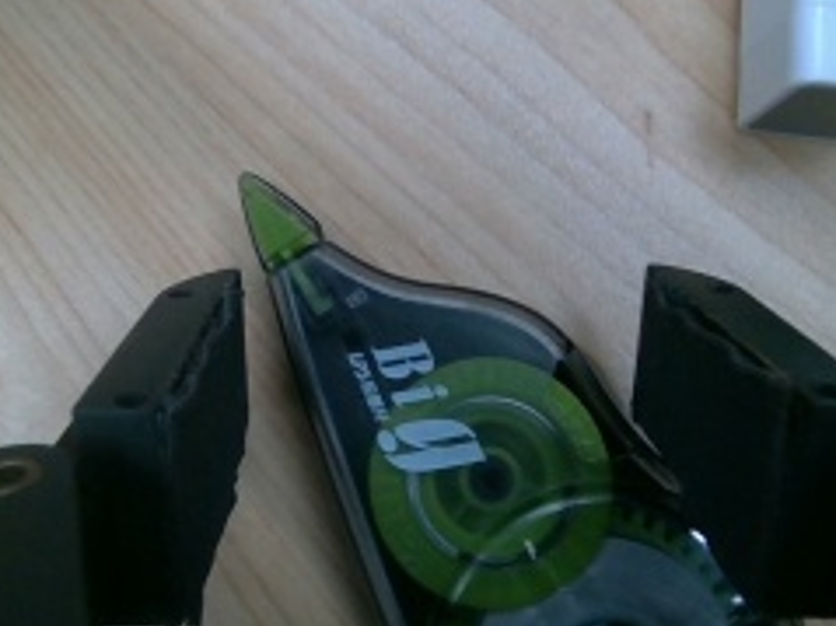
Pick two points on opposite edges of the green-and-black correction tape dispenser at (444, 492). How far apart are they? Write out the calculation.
True size ≈ 3.4 cm
Endpoints: (361, 558), (593, 378)
Apparent size = √((593 - 361)² + (558 - 378)²) = 294 px
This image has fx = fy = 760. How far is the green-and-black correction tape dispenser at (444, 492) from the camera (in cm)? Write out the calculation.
Distance from the camera = focal length · true size / apparent size = 760 · 3.4 / 294 = 8.8 cm
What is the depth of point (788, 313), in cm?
11.5
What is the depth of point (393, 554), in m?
0.084
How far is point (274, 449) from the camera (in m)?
0.109
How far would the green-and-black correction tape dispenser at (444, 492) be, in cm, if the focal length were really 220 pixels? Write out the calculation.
Distance from the camera = focal length · true size / apparent size = 220 · 3.4 / 294 = 2.5 cm
